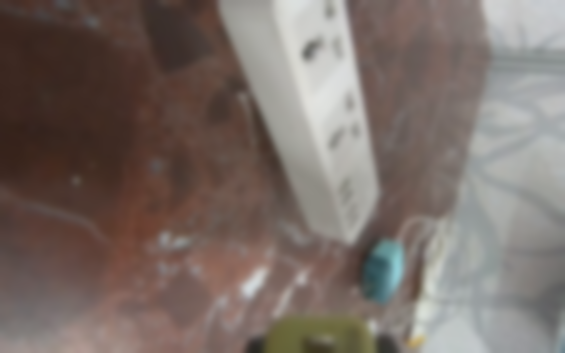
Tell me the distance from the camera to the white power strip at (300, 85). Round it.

About 15cm

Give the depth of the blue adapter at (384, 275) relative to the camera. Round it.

About 31cm

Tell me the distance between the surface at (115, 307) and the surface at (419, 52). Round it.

About 32cm

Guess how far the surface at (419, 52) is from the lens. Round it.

About 33cm

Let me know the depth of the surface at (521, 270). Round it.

About 64cm

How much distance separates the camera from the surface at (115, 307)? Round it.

About 14cm

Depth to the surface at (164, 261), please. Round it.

About 15cm

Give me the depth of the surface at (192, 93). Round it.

About 14cm

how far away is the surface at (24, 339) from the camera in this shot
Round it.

About 12cm

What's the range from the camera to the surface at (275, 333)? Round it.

About 8cm

